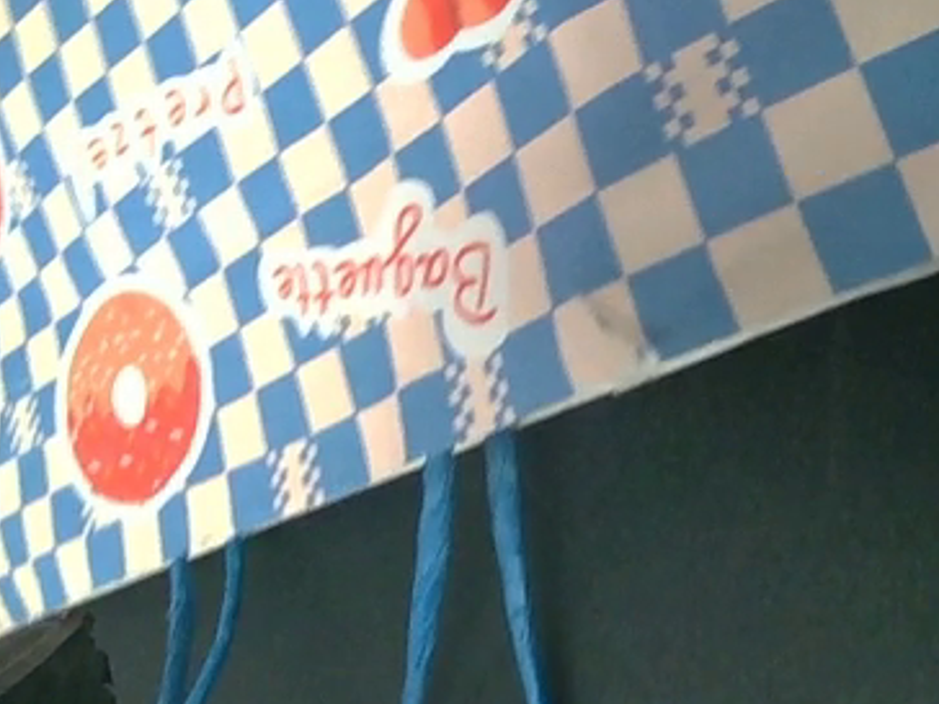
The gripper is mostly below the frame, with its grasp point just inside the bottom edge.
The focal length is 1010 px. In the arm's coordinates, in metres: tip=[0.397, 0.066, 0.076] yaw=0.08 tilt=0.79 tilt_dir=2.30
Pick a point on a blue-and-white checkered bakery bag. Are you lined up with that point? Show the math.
Blue-and-white checkered bakery bag: at (486, 88)
Going straight down, the gripper lands at: (789, 597)
Error right in the picture ≈ -0.026 m
Error up in the picture ≈ 0.073 m
Picture right, in the arm's axes = (cos(yaw), sin(yaw)) = (cos(0.08), sin(0.08)) = (0.997, 0.080)
Picture up, in the arm's axes = (-sin(yaw), cos(yaw)) = (-0.080, 0.997)
Move = error right × picture right + error up × picture up = -0.026 × (0.997, 0.080) + 0.073 × (-0.080, 0.997) = (-0.032, 0.071) m
Target = tip + move = (0.397, 0.066) + (-0.032, 0.071) = (0.365, 0.137) m
Length of the move = √((-0.032)² + 0.071²) = 0.078 m
Lined up (within 0.02 m)? 0.078 ≥ 0.02, so no
